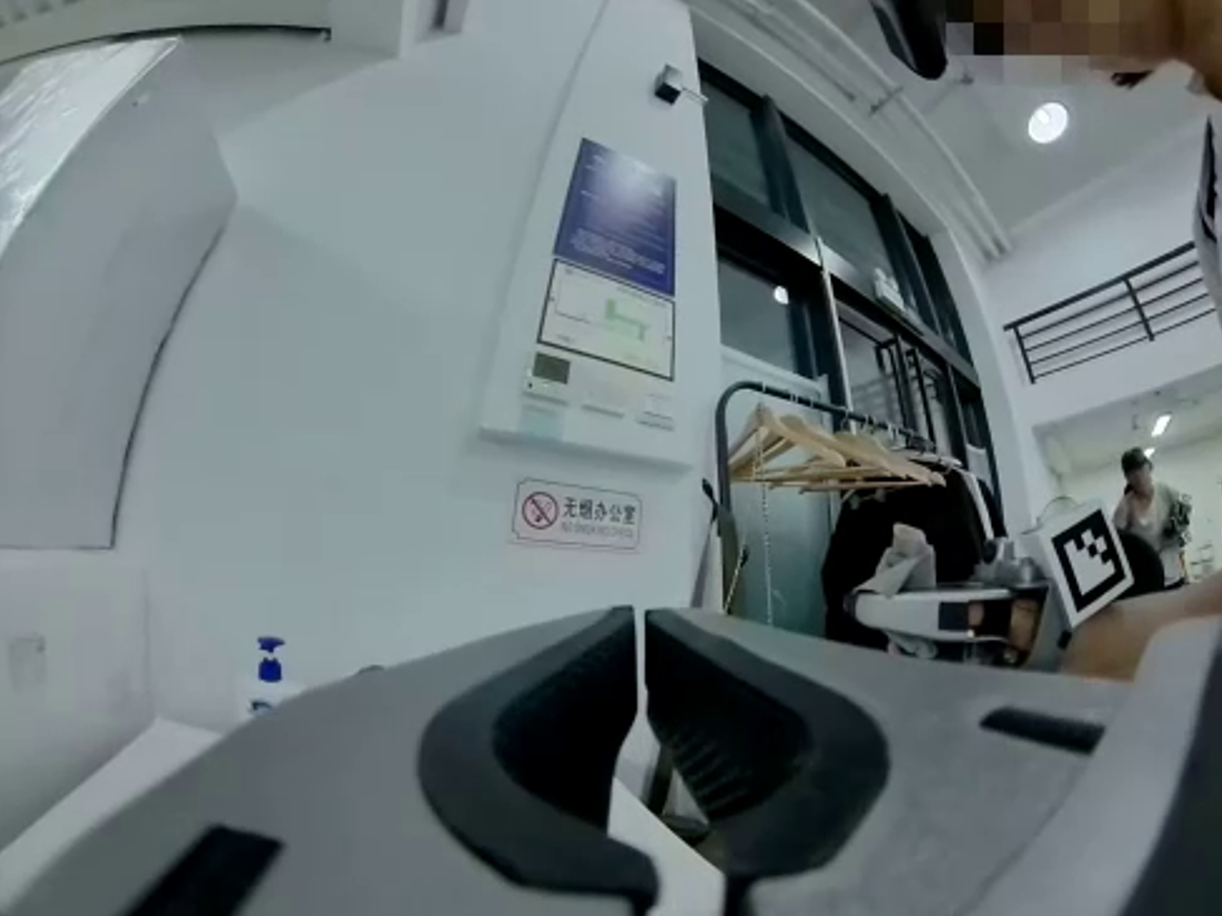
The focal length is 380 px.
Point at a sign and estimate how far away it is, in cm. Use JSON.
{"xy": [550, 513], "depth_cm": 66.5}
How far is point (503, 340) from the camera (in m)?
0.662
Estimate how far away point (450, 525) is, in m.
0.577
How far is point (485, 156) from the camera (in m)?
0.796
